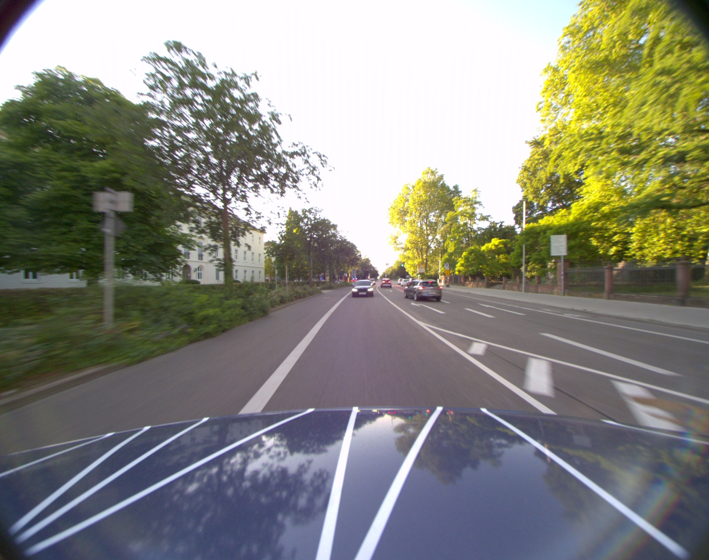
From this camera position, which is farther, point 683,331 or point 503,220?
point 503,220

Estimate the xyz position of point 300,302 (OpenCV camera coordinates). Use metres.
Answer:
(-4.18, 1.48, 18.69)

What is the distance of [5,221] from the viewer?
389 inches

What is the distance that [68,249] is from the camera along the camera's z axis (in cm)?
1061

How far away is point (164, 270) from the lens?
13841mm

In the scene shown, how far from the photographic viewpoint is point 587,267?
64.7ft

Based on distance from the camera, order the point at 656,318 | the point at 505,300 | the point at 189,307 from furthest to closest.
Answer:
the point at 505,300
the point at 656,318
the point at 189,307

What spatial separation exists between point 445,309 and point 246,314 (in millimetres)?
9691

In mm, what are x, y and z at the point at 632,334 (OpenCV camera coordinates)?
(8334, 1566, 7492)

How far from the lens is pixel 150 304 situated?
22.3ft

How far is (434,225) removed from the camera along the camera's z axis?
60.5 metres

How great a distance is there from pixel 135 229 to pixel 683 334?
85.3 ft

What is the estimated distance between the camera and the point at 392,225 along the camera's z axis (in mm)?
66740

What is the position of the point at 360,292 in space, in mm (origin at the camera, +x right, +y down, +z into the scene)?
(427, 874, 22065)

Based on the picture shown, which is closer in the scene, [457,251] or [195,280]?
[195,280]

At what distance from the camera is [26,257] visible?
10.00 m

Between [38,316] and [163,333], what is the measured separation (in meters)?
6.74

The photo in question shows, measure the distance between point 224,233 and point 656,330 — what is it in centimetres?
1592

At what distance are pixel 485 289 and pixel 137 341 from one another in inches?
1293

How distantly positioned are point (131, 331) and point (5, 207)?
1106cm

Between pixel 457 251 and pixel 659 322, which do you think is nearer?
pixel 659 322

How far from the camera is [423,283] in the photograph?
52.3 feet

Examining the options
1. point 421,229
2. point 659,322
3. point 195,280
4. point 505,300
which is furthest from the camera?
point 421,229
